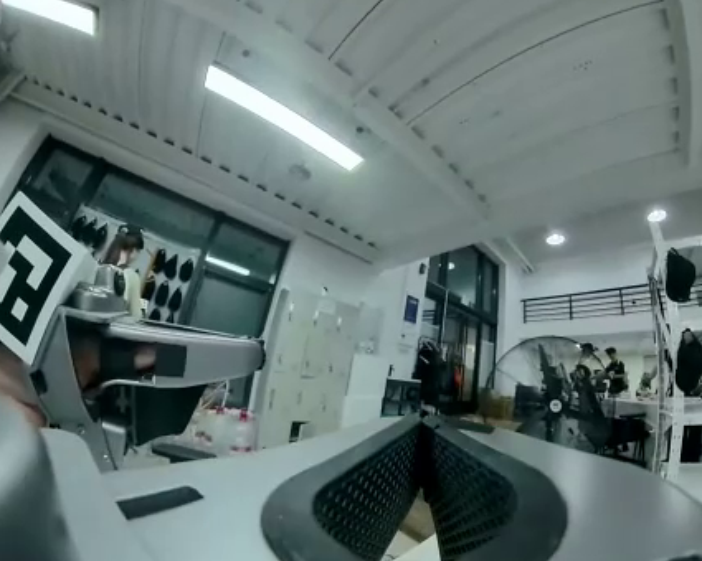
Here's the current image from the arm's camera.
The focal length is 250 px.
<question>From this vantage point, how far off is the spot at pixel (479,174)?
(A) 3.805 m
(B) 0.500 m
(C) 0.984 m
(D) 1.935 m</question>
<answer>(D)</answer>
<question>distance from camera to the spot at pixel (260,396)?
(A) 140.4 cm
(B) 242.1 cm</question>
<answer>(B)</answer>
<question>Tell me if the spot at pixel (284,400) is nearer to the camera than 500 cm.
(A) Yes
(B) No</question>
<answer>(A)</answer>
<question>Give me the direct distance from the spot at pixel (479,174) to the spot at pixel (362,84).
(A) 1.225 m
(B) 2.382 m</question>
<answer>(A)</answer>
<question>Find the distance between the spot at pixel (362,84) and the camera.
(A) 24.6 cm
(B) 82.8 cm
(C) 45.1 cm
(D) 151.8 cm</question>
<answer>(D)</answer>
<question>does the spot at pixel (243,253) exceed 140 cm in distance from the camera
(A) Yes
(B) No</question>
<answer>(A)</answer>
